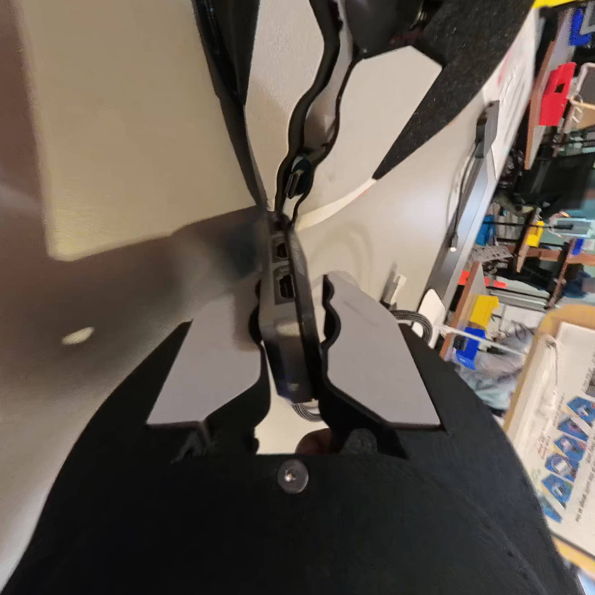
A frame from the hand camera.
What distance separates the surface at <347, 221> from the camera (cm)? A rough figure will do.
Depth: 22 cm.

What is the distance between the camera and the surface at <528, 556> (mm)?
About 44 mm from the camera.

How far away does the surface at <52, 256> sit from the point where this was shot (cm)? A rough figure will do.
Depth: 10 cm.

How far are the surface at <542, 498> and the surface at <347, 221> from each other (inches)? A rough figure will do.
My estimate is 19 in.

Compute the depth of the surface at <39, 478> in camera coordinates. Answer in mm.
The surface at <39, 478> sits about 113 mm away.

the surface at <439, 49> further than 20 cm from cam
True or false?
False

